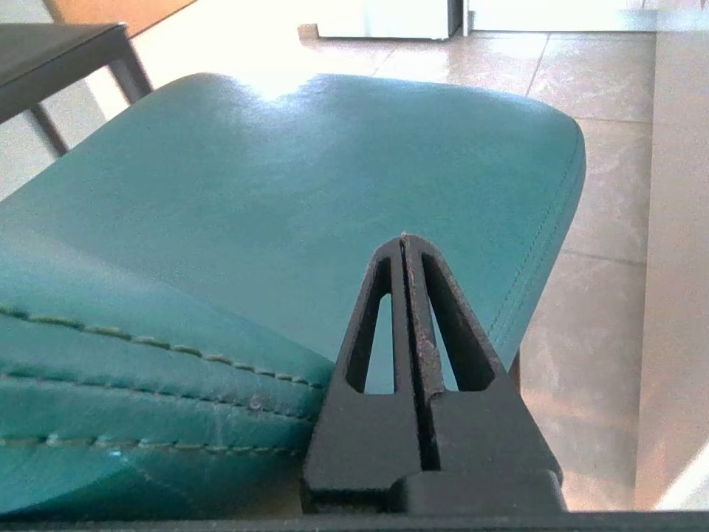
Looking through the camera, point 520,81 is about one hundred seventy-one centimetres away.
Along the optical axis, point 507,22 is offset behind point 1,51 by one hundred twenty centimetres.
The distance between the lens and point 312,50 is two hundred twenty-nine centimetres.
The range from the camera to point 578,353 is eighty-eight centimetres.
